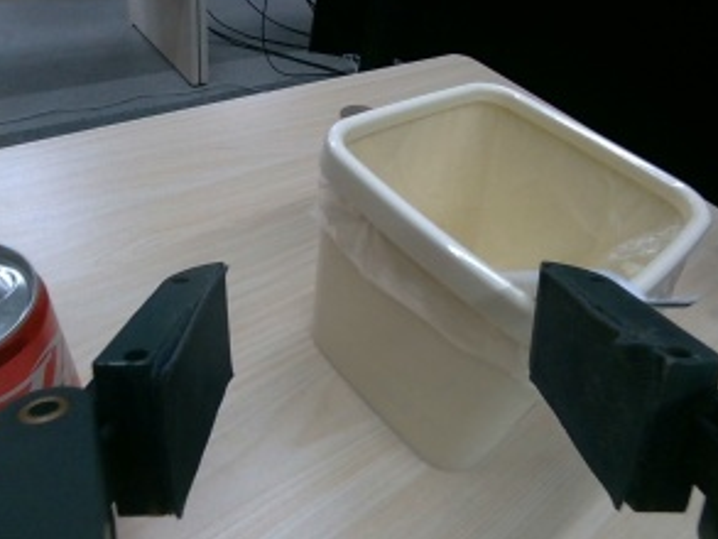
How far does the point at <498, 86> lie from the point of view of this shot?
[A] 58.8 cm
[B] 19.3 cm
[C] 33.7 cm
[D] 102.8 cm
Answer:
[C]
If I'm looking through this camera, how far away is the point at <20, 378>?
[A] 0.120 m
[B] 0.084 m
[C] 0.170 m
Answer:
[C]
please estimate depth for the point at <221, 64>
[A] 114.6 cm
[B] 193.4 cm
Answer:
[B]
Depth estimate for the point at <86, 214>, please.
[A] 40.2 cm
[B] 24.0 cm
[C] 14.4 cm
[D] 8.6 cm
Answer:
[A]
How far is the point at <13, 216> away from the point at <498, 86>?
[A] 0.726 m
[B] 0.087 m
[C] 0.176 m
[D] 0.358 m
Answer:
[D]
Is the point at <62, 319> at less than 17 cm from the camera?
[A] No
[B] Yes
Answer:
[A]
